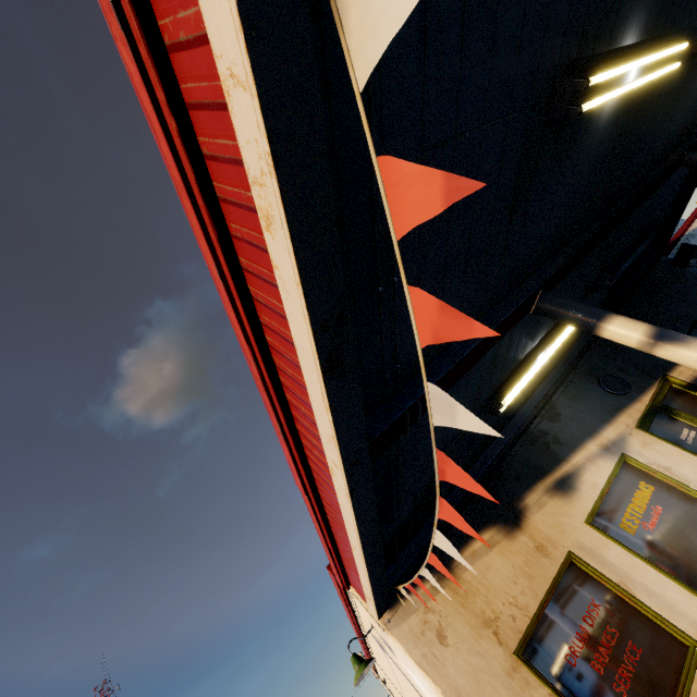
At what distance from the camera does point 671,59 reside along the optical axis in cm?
413

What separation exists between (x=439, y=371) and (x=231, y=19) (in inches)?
107

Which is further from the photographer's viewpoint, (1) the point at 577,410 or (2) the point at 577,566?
(1) the point at 577,410

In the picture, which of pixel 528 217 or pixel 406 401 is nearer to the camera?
pixel 406 401

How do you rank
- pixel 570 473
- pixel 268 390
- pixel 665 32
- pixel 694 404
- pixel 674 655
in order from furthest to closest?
pixel 694 404
pixel 570 473
pixel 674 655
pixel 665 32
pixel 268 390

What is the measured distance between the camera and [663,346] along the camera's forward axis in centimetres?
339

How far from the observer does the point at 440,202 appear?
1086 mm

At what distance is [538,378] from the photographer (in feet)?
23.6

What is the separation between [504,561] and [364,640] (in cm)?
521

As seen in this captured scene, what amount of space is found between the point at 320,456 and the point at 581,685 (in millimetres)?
4807

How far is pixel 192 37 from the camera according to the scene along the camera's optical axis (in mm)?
1141

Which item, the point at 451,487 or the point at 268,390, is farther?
the point at 451,487

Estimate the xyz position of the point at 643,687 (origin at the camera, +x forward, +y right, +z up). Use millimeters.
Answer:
(4230, 3576, -4118)

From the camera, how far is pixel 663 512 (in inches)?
223

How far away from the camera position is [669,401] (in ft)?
23.9

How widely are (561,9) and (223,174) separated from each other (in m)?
2.71

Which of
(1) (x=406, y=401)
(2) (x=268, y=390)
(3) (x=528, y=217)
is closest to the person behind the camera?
(2) (x=268, y=390)

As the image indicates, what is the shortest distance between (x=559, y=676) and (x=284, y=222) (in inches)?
246

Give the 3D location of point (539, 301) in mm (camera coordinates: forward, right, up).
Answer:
(4098, 2247, 557)

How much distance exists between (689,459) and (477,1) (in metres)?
7.92

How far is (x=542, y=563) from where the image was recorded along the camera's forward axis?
5.27 meters

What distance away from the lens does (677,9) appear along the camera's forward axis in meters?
3.93

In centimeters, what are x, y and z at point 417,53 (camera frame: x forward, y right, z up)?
(172, 34, 146)
